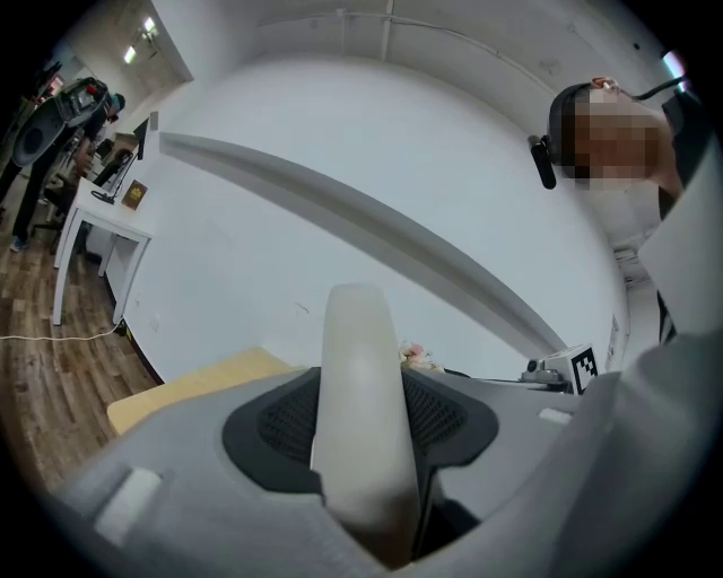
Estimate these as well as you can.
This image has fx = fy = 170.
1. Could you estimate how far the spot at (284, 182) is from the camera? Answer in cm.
around 78.3 centimeters
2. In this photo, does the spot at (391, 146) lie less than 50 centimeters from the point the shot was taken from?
no
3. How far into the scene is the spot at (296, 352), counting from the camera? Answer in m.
around 0.680 meters
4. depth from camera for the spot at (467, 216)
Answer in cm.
around 61.7 centimeters
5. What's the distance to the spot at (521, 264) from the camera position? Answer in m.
around 0.601 meters
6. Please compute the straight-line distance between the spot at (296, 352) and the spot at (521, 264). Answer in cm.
around 107.3 centimeters
